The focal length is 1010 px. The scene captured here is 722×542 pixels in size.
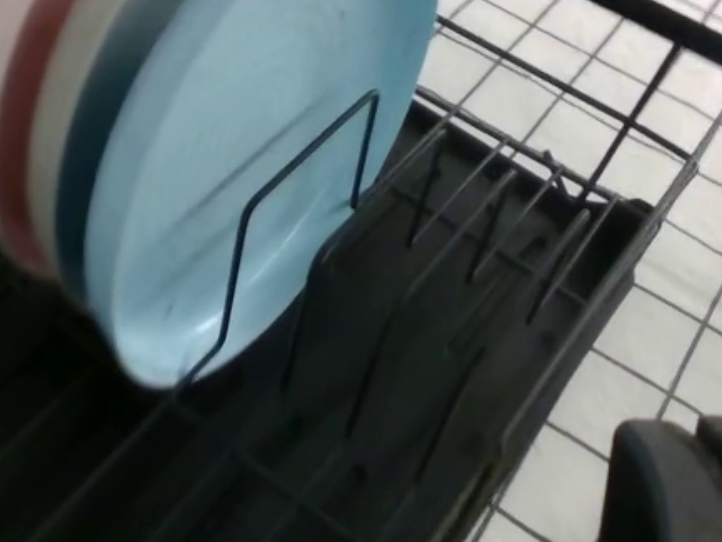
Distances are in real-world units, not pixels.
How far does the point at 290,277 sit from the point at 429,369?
76mm

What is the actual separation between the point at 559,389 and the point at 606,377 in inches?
1.25

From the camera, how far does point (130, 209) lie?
28.9 centimetres

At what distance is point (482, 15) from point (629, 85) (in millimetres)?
100

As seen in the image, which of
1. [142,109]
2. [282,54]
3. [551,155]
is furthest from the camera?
[551,155]

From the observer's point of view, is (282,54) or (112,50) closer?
(112,50)

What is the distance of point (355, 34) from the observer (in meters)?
0.38

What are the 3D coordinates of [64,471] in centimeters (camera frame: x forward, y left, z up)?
(36.9, 10.8, -7.3)

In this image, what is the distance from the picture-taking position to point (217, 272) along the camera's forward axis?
0.38 metres

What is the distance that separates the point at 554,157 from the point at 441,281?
13.2cm

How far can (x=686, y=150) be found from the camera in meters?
0.60

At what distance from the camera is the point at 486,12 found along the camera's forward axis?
64.5 centimetres

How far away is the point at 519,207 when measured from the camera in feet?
1.72

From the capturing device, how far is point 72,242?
0.31m

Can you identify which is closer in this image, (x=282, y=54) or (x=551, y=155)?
(x=282, y=54)

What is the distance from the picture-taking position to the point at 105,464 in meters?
0.37

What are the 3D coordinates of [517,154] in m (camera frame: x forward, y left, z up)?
(0.557, -0.085, 0.064)
